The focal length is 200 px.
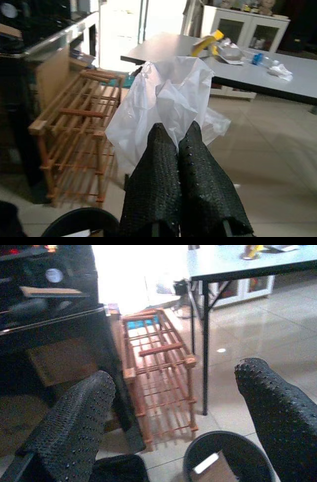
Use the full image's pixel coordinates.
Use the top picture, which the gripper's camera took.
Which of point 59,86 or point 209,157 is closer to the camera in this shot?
point 209,157

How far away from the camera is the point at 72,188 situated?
0.948m

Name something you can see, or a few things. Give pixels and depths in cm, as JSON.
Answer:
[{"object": "white plastic bag", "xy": [168, 99], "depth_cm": 8.7}]

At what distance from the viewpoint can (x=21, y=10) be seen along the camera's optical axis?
2.515 ft

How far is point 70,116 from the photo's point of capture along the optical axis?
729 millimetres

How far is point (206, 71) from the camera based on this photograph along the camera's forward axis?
0.387 ft

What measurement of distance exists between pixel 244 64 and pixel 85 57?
0.927 meters

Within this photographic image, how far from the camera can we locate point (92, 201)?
0.910 m

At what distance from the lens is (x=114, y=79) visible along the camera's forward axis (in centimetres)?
103.8

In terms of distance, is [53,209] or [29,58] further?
[53,209]

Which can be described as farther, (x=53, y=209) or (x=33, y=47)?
(x=53, y=209)

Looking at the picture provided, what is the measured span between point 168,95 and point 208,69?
1.77 inches

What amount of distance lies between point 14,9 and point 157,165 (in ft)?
3.222

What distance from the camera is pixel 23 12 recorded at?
2.521ft

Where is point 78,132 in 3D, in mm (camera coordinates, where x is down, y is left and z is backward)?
(55, 265, -663)

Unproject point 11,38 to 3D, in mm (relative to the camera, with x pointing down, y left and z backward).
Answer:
(-245, 459, -626)

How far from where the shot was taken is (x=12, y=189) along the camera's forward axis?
896 mm

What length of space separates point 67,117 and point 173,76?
0.693m
